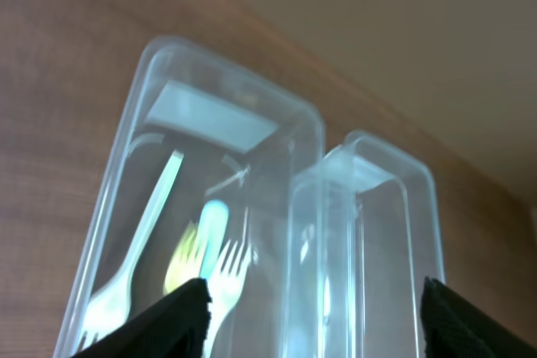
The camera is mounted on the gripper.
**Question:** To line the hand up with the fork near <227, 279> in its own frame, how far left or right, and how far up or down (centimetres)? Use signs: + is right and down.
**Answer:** [-7.6, 12.4]

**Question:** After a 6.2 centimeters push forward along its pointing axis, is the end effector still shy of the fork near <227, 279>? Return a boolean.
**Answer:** true

